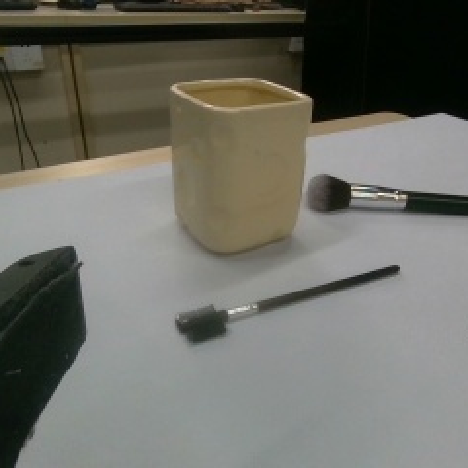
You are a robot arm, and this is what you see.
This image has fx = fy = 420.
- the cup_width: 10 centimeters
- the cup length: 13 centimeters
- the cup @ (240, 162) to the thin brush @ (283, 299) dist: 9 centimeters
- the cup compared to the fluffy brush @ (400, 197), nearer: the cup
